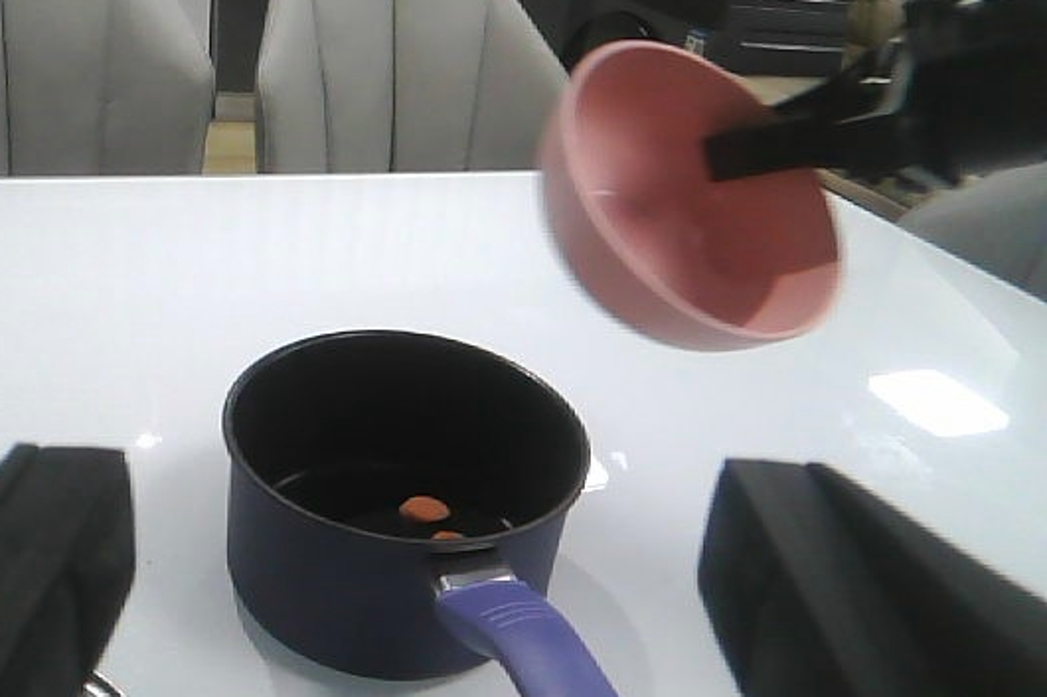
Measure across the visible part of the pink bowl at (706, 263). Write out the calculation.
Physical size ≈ 13.2 cm
Opposite edges: (581, 63), (776, 338)
Size in pixels = √((776 - 581)² + (338 - 63)²) = 337 px
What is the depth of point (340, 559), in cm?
38.5
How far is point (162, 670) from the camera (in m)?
0.41
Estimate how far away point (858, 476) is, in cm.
61.1
